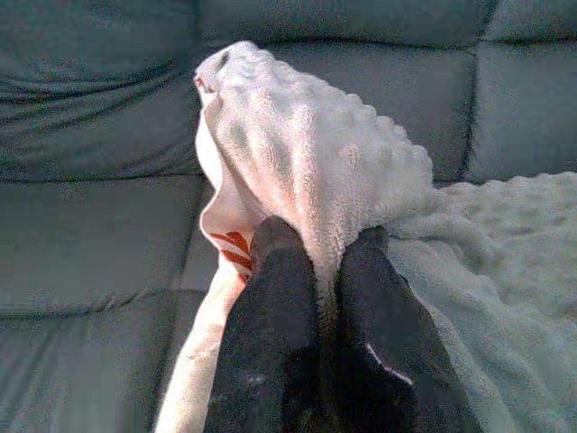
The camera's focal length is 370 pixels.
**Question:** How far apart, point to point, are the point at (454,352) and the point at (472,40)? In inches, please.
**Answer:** Estimated: 31.6 inches.

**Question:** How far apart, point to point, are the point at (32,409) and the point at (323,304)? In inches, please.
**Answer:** Estimated: 17.6 inches.

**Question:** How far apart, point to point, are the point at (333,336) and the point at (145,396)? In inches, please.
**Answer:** Estimated: 15.8 inches.

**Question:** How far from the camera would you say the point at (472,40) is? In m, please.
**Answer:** Looks like 0.714 metres.

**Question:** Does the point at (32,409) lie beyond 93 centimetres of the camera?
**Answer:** no

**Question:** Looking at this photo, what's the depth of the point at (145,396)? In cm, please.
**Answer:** The camera is 39.4 centimetres from the point at (145,396).

